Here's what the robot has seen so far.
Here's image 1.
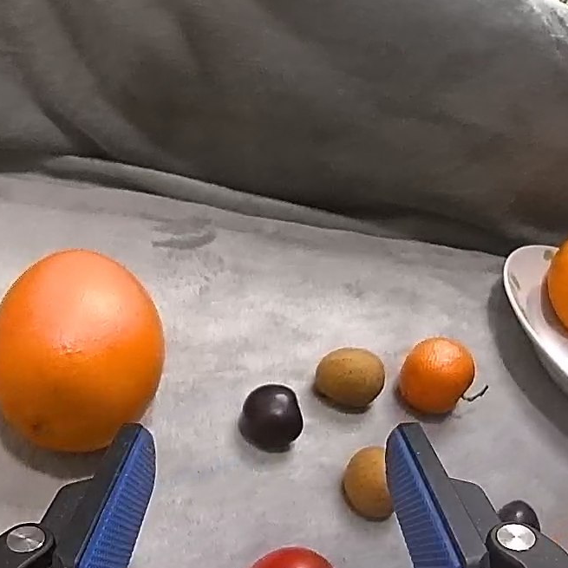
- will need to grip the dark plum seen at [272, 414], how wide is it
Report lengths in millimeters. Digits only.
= 25
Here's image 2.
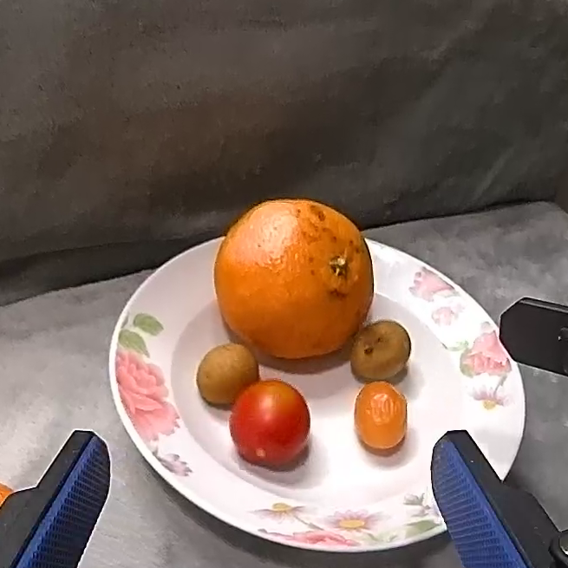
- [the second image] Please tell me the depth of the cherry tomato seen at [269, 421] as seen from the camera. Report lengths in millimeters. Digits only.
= 197
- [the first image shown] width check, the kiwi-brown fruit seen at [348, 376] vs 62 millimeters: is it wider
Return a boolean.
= False
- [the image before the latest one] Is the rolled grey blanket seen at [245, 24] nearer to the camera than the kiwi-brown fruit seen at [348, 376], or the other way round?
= kiwi-brown fruit
